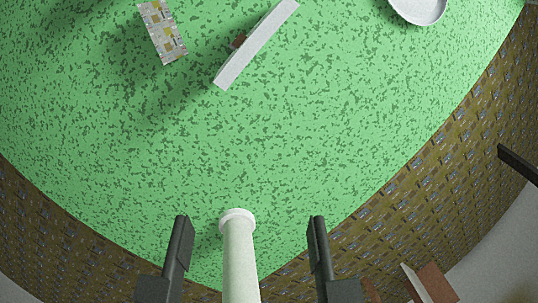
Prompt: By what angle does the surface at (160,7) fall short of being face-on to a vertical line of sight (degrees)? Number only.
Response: 60

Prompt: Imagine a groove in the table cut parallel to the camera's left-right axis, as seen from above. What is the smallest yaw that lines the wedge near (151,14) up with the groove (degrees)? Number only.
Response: 69

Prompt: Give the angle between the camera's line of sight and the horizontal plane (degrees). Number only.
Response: 61

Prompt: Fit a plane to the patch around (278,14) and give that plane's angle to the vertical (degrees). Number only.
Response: 90

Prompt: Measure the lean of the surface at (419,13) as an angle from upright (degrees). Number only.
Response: 88

